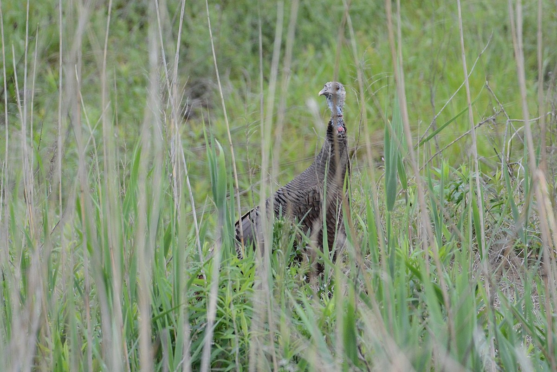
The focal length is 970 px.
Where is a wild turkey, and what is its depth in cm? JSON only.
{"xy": [312, 187], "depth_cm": 377.2}
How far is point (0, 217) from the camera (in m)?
2.798
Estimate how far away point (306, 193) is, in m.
3.769
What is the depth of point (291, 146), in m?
5.004
